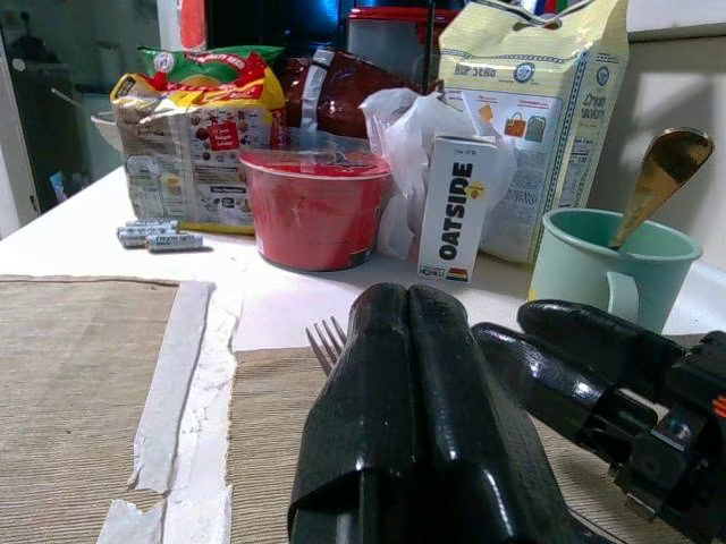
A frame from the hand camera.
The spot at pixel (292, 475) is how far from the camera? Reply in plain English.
19.2 cm or so.
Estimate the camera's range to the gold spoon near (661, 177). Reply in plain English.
The gold spoon near (661, 177) sits about 22.9 cm away.
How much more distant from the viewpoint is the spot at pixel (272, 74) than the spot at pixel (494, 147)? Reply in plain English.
Something like 13.3 cm.
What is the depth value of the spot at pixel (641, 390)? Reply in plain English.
Looks like 17.6 cm.
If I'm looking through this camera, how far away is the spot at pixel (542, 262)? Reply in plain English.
That's 29.9 cm.
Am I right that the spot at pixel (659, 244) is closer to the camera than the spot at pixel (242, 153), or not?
yes
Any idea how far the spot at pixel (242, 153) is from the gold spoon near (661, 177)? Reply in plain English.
Approximately 30.6 cm.
